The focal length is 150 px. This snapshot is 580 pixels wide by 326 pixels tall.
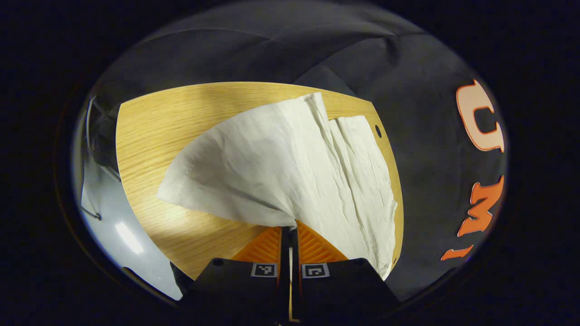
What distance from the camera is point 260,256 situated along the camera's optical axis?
8.2 centimetres

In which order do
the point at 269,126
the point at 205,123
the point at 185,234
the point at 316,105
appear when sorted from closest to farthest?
the point at 185,234 < the point at 205,123 < the point at 269,126 < the point at 316,105

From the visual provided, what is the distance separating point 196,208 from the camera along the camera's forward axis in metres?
0.11

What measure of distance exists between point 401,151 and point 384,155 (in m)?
0.20

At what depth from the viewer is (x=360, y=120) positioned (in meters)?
0.35

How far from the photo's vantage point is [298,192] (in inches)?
6.53

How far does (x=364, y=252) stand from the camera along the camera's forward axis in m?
0.24

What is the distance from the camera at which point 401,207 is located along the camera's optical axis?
20.11 inches

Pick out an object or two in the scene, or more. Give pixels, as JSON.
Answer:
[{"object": "wooden table", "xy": [154, 131]}]

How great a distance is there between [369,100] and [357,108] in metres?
0.27

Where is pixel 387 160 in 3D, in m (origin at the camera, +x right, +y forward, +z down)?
(0.358, 0.444, -0.025)

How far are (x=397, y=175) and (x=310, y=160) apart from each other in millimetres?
552

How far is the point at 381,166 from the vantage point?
0.36 m

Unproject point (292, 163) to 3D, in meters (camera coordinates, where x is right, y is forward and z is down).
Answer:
(0.004, 0.171, -0.004)

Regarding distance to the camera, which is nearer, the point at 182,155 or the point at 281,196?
the point at 182,155

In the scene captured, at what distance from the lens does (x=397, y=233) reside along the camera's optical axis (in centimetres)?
43.4

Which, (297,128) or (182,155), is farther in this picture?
(297,128)

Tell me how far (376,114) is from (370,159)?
0.38 m
